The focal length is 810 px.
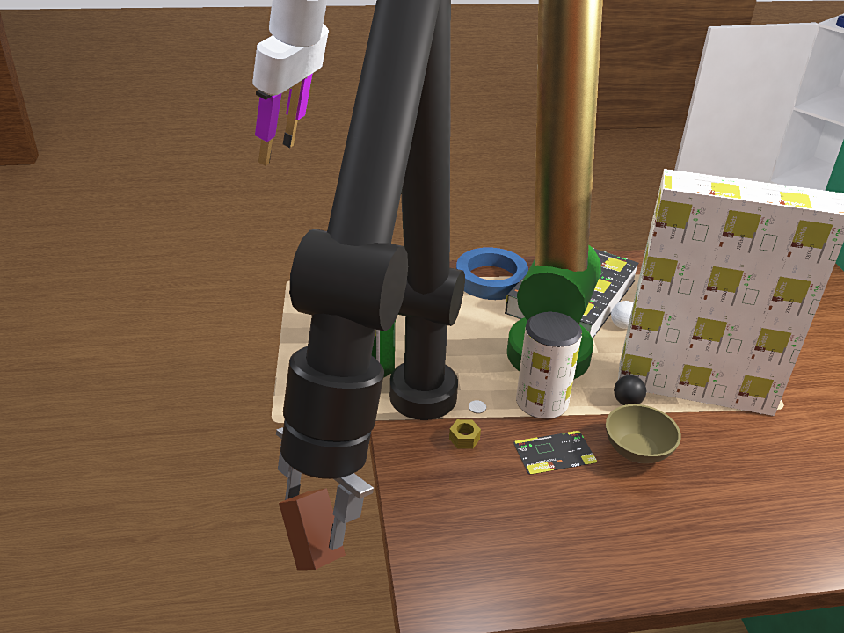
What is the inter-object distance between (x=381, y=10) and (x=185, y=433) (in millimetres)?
1656

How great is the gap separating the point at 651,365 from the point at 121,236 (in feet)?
7.514

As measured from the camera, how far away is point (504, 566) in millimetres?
825

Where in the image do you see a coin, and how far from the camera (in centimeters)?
(476,406), 101.3 centimeters

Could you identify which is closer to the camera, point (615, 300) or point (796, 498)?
point (796, 498)

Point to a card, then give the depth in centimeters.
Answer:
(554, 452), 95.6 centimeters

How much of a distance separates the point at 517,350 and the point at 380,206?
50.3 centimetres

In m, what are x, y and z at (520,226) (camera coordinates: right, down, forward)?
(0.362, -0.333, 2.991)

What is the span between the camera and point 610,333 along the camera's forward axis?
114.7cm

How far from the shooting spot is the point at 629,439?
0.973 meters

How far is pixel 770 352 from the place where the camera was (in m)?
0.967

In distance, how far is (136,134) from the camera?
3.534 metres

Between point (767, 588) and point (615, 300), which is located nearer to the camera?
point (767, 588)

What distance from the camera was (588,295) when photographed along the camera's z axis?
0.992 metres

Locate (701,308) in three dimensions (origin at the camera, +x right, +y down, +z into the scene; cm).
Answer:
(33.0, -1.0, 95.6)

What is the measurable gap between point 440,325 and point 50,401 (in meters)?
1.607

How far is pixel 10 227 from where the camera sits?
2.871m

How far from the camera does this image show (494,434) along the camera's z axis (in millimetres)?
978

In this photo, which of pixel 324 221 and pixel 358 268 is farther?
pixel 324 221
